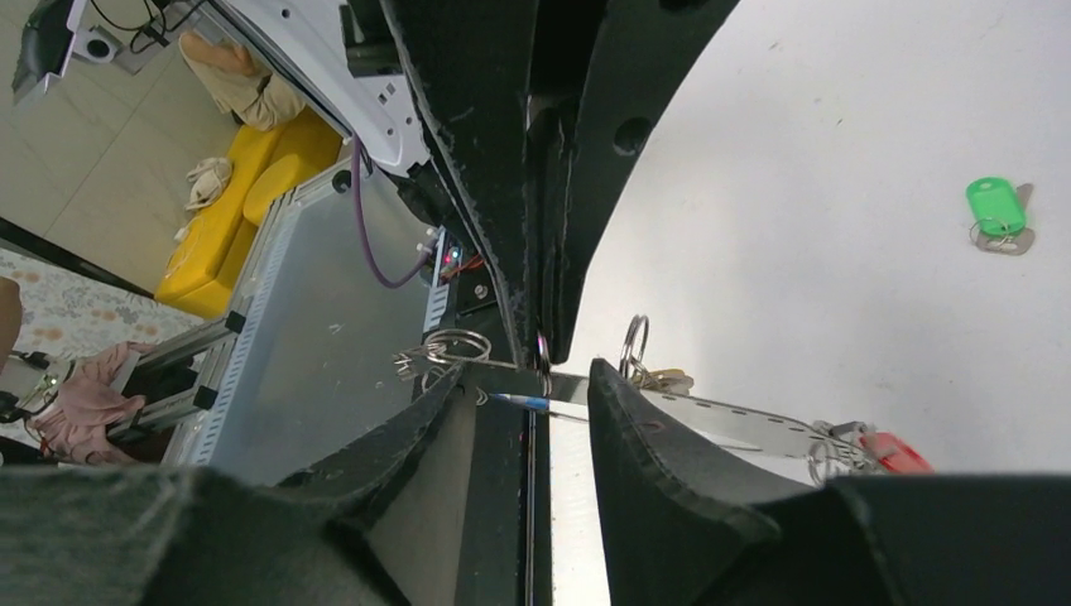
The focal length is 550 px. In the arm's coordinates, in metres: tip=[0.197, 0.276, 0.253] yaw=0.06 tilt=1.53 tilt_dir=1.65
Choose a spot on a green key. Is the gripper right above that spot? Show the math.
Green key: at (990, 192)
Where the gripper would land: (750, 553)
Gap right in the image ≈ 0.195 m
Gap up in the image ≈ 0.186 m
Image right, in the arm's axes = (cos(yaw), sin(yaw)) = (cos(0.06), sin(0.06)) = (0.998, 0.060)
Image up, in the arm's axes = (-sin(yaw), cos(yaw)) = (-0.060, 0.998)
Move = gap right × image right + gap up × image up = 0.195 × (0.998, 0.060) + 0.186 × (-0.060, 0.998) = (0.183, 0.197) m
Target = tip + move = (0.197, 0.276) + (0.183, 0.197) = (0.380, 0.473) m
Distance to move = √(0.183² + 0.197²) = 0.269 m
Lined up (within 0.02 m)? 0.269 ≥ 0.02, so no
